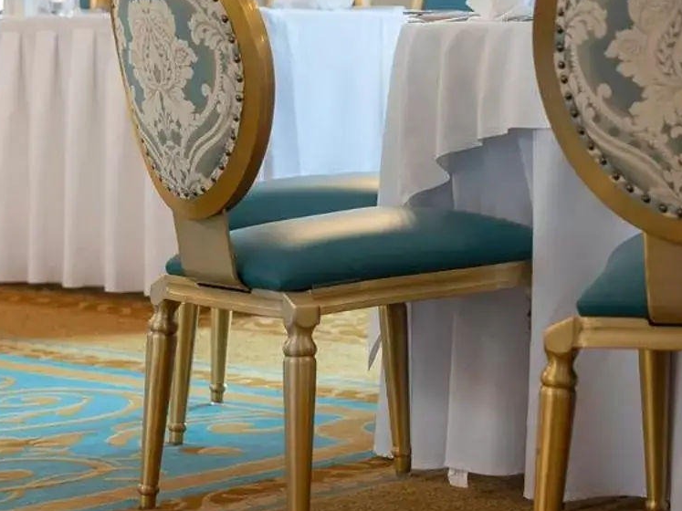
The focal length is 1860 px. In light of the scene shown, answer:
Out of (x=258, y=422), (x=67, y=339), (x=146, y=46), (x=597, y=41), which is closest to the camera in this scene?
(x=597, y=41)

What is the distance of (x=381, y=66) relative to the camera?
5467 millimetres

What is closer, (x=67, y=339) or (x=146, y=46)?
(x=146, y=46)

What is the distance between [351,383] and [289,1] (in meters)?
1.73

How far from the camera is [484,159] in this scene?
126 inches

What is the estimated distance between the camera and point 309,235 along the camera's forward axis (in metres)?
2.89

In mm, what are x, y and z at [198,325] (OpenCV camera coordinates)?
(-382, 186, 5029)

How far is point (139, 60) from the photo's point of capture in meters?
3.03

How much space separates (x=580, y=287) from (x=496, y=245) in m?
0.15

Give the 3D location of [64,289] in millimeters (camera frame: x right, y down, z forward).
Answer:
(-856, 105, 5808)

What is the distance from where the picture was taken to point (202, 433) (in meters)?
3.84

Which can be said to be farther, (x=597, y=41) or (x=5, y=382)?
(x=5, y=382)

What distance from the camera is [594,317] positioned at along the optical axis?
2566mm

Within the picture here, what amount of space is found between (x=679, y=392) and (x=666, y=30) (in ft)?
2.52

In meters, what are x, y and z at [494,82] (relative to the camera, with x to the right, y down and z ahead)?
(0.25, -0.29, 3.06)

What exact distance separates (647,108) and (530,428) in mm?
852

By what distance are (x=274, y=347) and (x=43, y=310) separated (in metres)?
0.88

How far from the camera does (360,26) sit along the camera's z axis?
5.42 metres

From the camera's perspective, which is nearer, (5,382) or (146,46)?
(146,46)

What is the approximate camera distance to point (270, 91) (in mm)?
2807

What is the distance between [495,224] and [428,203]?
217 millimetres

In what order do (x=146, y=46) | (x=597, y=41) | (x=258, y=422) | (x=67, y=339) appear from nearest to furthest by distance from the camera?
1. (x=597, y=41)
2. (x=146, y=46)
3. (x=258, y=422)
4. (x=67, y=339)

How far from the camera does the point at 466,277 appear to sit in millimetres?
2993
